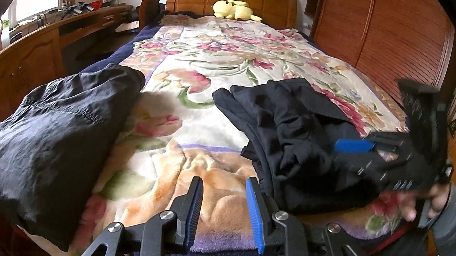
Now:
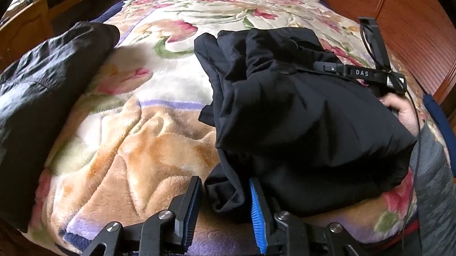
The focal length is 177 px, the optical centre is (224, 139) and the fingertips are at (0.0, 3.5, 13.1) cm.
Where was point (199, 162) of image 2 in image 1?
[241, 186]
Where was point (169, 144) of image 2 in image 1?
[218, 176]
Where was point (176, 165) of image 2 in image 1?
[227, 188]
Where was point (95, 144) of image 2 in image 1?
[152, 176]
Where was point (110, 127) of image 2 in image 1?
[163, 163]
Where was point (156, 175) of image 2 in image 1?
[214, 196]
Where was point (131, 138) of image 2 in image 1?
[186, 172]
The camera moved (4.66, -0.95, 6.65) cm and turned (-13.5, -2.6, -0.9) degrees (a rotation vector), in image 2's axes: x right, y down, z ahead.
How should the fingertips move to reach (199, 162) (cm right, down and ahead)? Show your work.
In image 1: (241, 186)
Lens distortion: small
Without the rotation = (241, 186) rotated by (13.5, 2.6, 0.9) degrees = (248, 144)
Shift in x = 248 − 199 = 49 px
Pixels from centre = 248 − 224 = 24 px
Depth = (focal length × move right − pixels from centre × move ahead) ÷ shift = (177 × 4.66 − 24 × 6.65) ÷ 49 = (824.82 − 159.6) ÷ 49 = 665.22 ÷ 49 = 13.6 cm
Right of the camera = (x − centre x) × depth ÷ focal length = (199 − 224) × 13.6 ÷ 177 = -1.9 cm
Down from the camera = (y − centre y) × depth ÷ focal length = (162 − 139) × 13.6 ÷ 177 = 1.8 cm
Offset = (right, down, depth) − fingertips = (-1.9, 1.8, 13.6) − (0.0, 3.5, 13.1) = (-1.9, -1.7, 0.5) cm
Between the fingers? maybe
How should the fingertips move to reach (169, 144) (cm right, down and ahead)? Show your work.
In image 1: (218, 176)
Lens distortion: small
Without the rotation = (218, 176) rotated by (13.5, 2.6, 0.9) degrees = (226, 134)
Shift in x = 226 − 169 = 57 px
Pixels from centre = 226 − 224 = 2 px
Depth = (focal length × move right − pixels from centre × move ahead) ÷ shift = (177 × 4.66 − 2 × 6.65) ÷ 57 = (824.82 − 13.3) ÷ 57 = 811.52 ÷ 57 = 14.2 cm
Right of the camera = (x − centre x) × depth ÷ focal length = (169 − 224) × 14.2 ÷ 177 = -4.4 cm
Down from the camera = (y − centre y) × depth ÷ focal length = (144 − 139) × 14.2 ÷ 177 = 0.4 cm
Offset = (right, down, depth) − fingertips = (-4.4, 0.4, 14.2) − (0.0, 3.5, 13.1) = (-4.4, -3.1, 1.1) cm
Between the fingers? no
